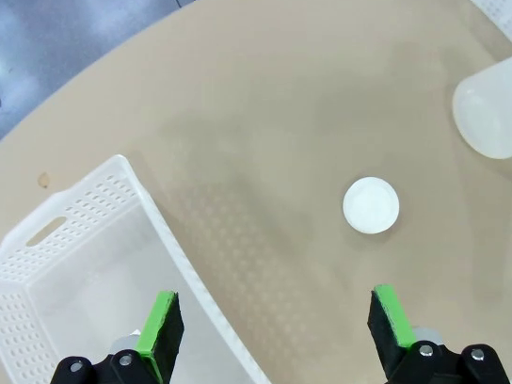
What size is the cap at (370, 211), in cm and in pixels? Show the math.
Actual span: about 5.4 cm
Edges: (370, 177), (370, 233)
Span in the image = 233 - 177 = 56 px
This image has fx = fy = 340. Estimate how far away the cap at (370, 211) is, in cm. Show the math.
Distance from the camera = focal length * actual span / span in the image = 340 * 5.4 / 56 = 32.8 cm
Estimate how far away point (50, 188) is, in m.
0.321
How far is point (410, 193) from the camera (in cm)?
32.7
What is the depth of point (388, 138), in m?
0.339
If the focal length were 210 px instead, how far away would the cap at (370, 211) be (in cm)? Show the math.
Distance from the camera = focal length * actual span / span in the image = 210 * 5.4 / 56 = 20.2 cm
